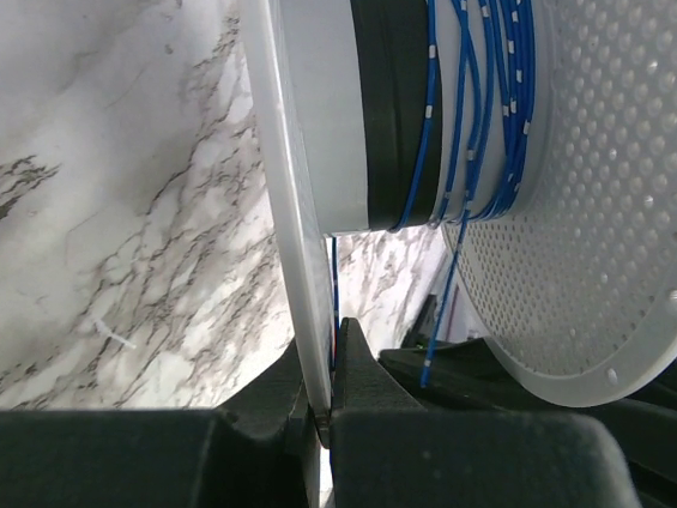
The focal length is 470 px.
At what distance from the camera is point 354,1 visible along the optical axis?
0.11 metres

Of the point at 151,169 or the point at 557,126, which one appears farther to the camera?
the point at 151,169

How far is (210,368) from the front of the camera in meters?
0.28

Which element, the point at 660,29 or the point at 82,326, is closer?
the point at 660,29

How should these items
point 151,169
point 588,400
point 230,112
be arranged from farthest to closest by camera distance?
1. point 230,112
2. point 151,169
3. point 588,400

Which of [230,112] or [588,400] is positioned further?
[230,112]

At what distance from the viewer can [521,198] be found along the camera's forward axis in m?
0.14

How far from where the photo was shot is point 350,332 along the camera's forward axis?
0.415 ft

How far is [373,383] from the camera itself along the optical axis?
8.9 centimetres

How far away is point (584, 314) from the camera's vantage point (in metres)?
0.12

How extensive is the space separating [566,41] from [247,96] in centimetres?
19.8

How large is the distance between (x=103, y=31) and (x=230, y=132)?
0.275 feet

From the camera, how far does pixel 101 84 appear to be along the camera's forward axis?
198 millimetres

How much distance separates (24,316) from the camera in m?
0.18

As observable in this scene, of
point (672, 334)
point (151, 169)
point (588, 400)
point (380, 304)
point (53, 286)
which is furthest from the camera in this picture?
point (380, 304)

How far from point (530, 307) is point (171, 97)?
0.19 m

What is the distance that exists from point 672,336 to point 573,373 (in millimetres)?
42

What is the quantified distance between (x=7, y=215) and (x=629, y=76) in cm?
19.7

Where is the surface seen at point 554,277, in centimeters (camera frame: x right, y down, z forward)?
(6.2, 0.7, 13.1)

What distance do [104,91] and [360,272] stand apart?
0.29 metres

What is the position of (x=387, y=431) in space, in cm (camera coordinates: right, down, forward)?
(0.3, 1.2, 3.2)

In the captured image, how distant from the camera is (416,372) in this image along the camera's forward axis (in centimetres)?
17.3

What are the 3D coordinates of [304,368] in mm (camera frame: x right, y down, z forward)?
(-6, 21, 86)
